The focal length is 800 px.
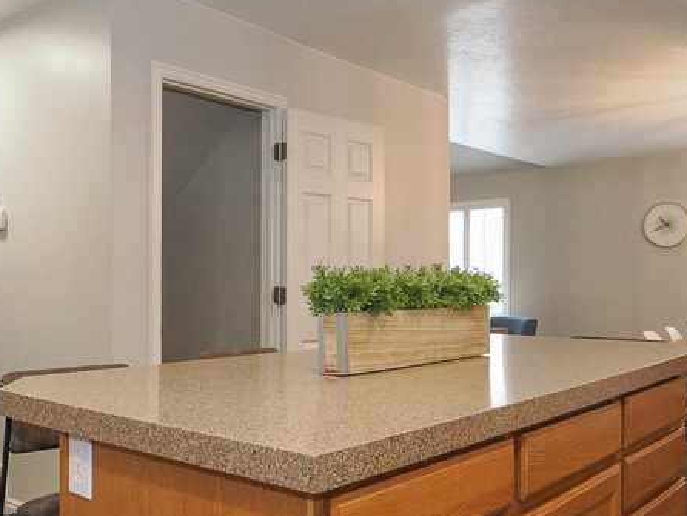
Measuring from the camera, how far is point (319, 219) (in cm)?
427

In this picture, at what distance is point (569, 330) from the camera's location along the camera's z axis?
8689mm

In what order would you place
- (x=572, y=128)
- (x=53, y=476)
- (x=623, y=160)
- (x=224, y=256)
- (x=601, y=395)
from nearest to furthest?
(x=601, y=395)
(x=53, y=476)
(x=224, y=256)
(x=572, y=128)
(x=623, y=160)

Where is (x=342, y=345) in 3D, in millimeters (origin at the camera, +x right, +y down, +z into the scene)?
(-5, 195, 1755)

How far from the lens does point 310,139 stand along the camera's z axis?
167 inches

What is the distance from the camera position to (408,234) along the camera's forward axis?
518 cm

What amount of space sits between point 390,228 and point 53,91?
7.26ft

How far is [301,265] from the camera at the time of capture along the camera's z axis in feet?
13.6

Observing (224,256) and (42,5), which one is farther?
(224,256)

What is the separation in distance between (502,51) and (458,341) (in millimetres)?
2866

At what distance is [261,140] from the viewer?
14.0 ft

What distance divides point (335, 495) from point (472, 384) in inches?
26.0

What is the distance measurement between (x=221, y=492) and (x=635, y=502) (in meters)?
1.35

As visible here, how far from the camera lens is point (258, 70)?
4.03m

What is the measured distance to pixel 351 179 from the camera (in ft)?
14.8

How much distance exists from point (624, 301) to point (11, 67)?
6576mm

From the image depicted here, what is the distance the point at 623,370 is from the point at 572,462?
383 millimetres

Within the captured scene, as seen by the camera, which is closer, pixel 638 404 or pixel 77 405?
pixel 77 405

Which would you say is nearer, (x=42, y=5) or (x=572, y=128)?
(x=42, y=5)

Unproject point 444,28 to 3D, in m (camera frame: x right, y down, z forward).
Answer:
(0.50, -1.16, 4.13)

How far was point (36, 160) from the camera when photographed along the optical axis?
11.9 feet

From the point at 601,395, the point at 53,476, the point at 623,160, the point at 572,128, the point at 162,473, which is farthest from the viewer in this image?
the point at 623,160

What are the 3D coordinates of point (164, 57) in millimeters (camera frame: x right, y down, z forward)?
(-804, -888, 3529)
